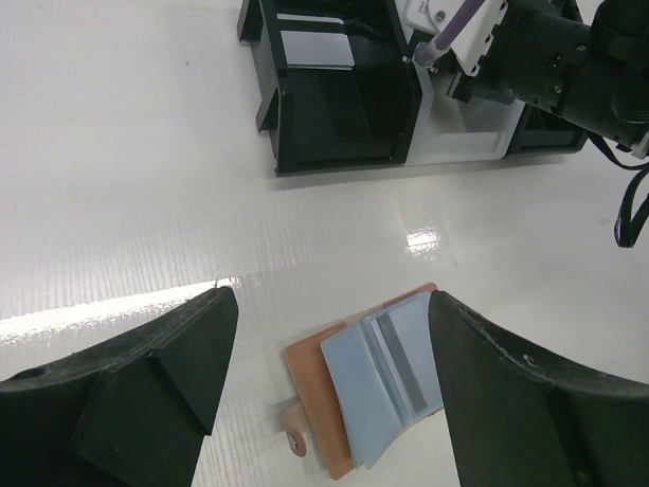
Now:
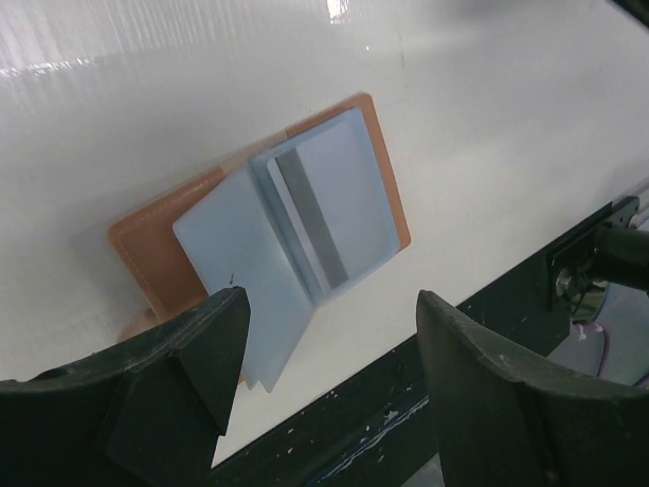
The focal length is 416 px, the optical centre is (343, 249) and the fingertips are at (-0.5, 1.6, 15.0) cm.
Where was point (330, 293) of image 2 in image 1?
[414, 416]
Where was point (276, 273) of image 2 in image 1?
[377, 392]
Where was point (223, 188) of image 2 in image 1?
[346, 332]
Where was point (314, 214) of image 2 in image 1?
[401, 355]
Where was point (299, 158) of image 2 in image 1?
[390, 319]
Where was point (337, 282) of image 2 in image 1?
[419, 407]
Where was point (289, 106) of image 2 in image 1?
[385, 290]
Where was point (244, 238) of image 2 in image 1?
[357, 365]
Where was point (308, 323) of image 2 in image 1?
[398, 435]
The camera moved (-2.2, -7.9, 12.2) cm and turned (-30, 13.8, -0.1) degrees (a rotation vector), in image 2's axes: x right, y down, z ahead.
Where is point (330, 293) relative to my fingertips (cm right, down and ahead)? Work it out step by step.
Same point in image 1: (414, 416)
Lens distortion: small
Corrected for the turn = (414, 416) rotated by (30, -13.8, 0.1) degrees = (309, 188)
Shift in y = 188 - 293 = -105 px
Pixels from centre = 188 - 249 = -61 px
Depth = (focal length * move down - pixels from centre * move ahead) / shift = (416 * (-7.9) - (-61) * 12.2) / (-105) = (-3286.4 - (-744.2)) / (-105) = -2542.2 / (-105) = 24.2 cm
Right of the camera = (x - centre x) * depth / focal length = (330 - 343) * 24.2 / 416 = -0.8 cm
Down from the camera = (y - centre y) * depth / focal length = (293 - 249) * 24.2 / 416 = 2.6 cm
From the fingertips = (right, down, depth) - fingertips = (-0.8, 2.6, 24.2) - (-0.5, 1.6, 15.0) = (-0.3, 1.0, 9.2) cm
Between the fingers? no
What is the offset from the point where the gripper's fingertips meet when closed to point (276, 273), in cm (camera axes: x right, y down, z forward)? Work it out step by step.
Same point in image 1: (377, 392)
Lens distortion: small
Corrected for the turn = (377, 392) rotated by (30, -13.8, 0.1) degrees = (274, 167)
Shift in y = 167 - 273 = -106 px
Pixels from centre = 167 - 249 = -82 px
Depth = (focal length * move down - pixels from centre * move ahead) / shift = (416 * (-7.9) - (-82) * 12.2) / (-106) = (-3286.4 - (-1000.4)) / (-106) = -2286 / (-106) = 21.6 cm
Right of the camera = (x - centre x) * depth / focal length = (276 - 343) * 21.6 / 416 = -3.5 cm
Down from the camera = (y - centre y) * depth / focal length = (273 - 249) * 21.6 / 416 = 1.2 cm
From the fingertips = (right, down, depth) - fingertips = (-3.5, 1.2, 21.6) - (-0.5, 1.6, 15.0) = (-3.0, -0.4, 6.6) cm
Between the fingers? no
